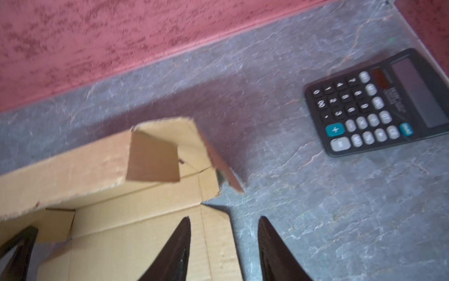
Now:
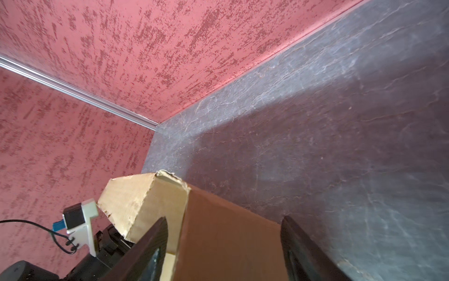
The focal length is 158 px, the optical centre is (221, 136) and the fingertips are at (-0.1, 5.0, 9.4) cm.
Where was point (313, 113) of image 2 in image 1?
[223, 96]
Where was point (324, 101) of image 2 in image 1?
[228, 88]
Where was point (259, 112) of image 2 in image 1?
[180, 96]
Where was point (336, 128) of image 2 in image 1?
[237, 105]
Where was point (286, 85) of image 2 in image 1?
[200, 76]
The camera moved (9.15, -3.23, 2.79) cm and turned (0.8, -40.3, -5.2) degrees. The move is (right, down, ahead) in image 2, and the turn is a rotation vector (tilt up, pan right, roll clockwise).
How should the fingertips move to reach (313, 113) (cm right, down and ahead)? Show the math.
In image 1: (223, 96)
Lens distortion: small
Corrected for the turn = (223, 96) rotated by (-0.8, 40.3, 5.2) degrees = (364, 92)
Shift in x = 364 - 313 = 51 px
Pixels from centre = 364 - 221 = 143 px
Depth = (focal length * move right - pixels from centre * move ahead) / shift = (158 * 9.15 - 143 * 2.79) / 51 = (1445.7 - 398.97) / 51 = 1046.73 / 51 = 20.5 cm
Right of the camera = (x - centre x) * depth / focal length = (313 - 221) * 20.5 / 158 = 11.9 cm
Down from the camera = (y - centre y) * depth / focal length = (113 - 136) * 20.5 / 158 = -3.0 cm
Offset = (right, down, depth) - fingertips = (11.9, -3.0, 20.5) - (-0.1, 5.0, 9.4) = (12.0, -8.0, 11.1) cm
Is that point where the fingertips would close? no
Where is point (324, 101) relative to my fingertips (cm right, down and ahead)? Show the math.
In image 1: (228, 88)
Lens distortion: small
Corrected for the turn = (228, 88) rotated by (-0.8, 40.3, 5.2) degrees = (374, 81)
Shift in x = 374 - 324 = 50 px
Pixels from centre = 374 - 221 = 153 px
Depth = (focal length * move right - pixels from centre * move ahead) / shift = (158 * 9.15 - 153 * 2.79) / 50 = (1445.7 - 426.87) / 50 = 1018.83 / 50 = 20.4 cm
Right of the camera: about 13.3 cm
Down from the camera: about -4.3 cm
Offset = (right, down, depth) - fingertips = (13.3, -4.3, 20.4) - (-0.1, 5.0, 9.4) = (13.4, -9.3, 11.0) cm
Is that point where the fingertips would close? no
